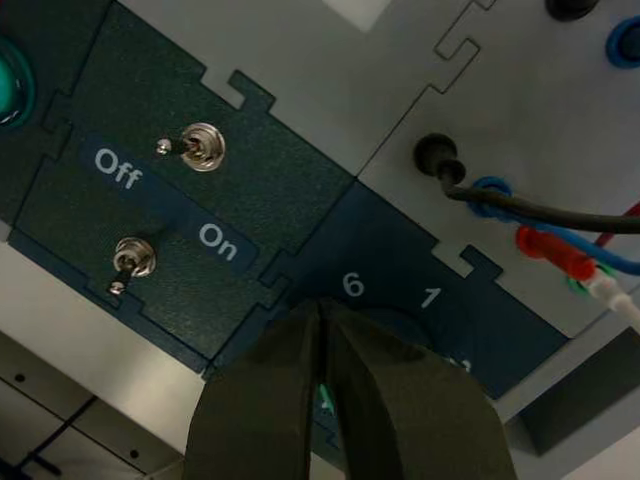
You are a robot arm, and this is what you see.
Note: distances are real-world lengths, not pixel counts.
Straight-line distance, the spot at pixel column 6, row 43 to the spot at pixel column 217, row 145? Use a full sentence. Taking depth into account, the spot at pixel column 6, row 43 and the spot at pixel column 217, row 145 are 0.081m apart.
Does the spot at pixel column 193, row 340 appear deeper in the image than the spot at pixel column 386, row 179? Yes
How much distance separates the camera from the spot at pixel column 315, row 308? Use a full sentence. The photo places the spot at pixel column 315, row 308 at a depth of 0.128m.
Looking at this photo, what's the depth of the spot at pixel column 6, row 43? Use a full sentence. Relative to the camera, the spot at pixel column 6, row 43 sits at a depth of 0.139m.
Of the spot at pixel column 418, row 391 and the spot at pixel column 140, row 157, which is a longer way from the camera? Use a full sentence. In this photo, of the spot at pixel column 418, row 391 and the spot at pixel column 140, row 157, the more distant one is the spot at pixel column 140, row 157.
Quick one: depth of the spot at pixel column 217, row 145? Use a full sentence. The spot at pixel column 217, row 145 appears at a camera distance of 0.146m.
